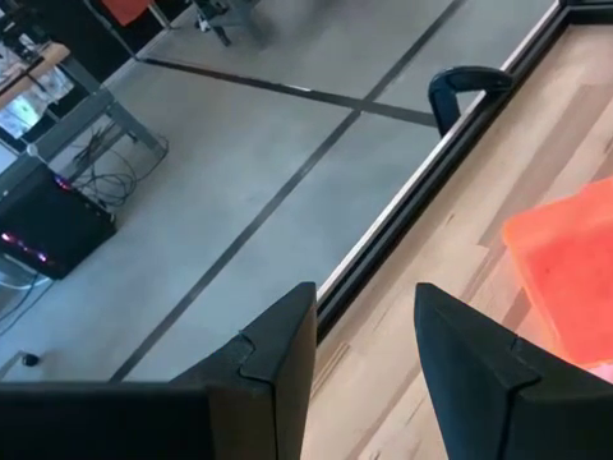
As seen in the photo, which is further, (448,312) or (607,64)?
(607,64)

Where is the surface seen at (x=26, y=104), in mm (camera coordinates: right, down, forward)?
(-2340, -1053, 3599)

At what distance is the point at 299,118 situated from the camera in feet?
7.891

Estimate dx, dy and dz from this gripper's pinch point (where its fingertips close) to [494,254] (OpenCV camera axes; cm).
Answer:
(15.3, 0.3, 25.4)

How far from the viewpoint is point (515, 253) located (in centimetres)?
34.5

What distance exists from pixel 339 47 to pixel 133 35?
3012 mm

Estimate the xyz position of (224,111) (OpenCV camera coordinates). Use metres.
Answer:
(-0.568, -0.823, 2.927)

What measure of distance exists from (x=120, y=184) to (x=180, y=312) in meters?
1.373

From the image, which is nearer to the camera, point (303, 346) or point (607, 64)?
point (303, 346)

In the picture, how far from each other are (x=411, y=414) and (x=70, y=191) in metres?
2.630

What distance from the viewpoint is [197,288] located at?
6.419 feet

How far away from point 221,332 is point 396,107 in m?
1.331

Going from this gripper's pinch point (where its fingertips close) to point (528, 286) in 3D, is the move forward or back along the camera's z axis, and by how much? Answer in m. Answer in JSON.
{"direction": "forward", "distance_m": 0.220}

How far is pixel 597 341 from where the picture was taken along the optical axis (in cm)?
28.0

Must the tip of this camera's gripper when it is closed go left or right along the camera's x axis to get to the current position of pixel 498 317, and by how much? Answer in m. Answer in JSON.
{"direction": "right", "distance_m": 0.140}

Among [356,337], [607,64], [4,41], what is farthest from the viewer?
[4,41]

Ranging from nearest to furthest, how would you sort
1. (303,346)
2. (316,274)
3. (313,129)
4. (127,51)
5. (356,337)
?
(303,346), (356,337), (316,274), (313,129), (127,51)

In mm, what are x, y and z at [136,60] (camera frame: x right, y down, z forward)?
(-1915, -1910, 4786)

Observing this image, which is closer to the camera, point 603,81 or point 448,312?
point 448,312

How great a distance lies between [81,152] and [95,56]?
84.67 inches

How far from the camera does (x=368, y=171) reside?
1854mm

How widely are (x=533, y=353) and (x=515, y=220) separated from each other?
0.309 meters

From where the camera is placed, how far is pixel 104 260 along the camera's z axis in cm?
253.2

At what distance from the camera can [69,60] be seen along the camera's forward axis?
96.42 inches

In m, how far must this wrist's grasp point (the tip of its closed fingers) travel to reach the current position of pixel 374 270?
0.311

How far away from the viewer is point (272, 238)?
190.6cm

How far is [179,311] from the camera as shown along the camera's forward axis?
1.923m
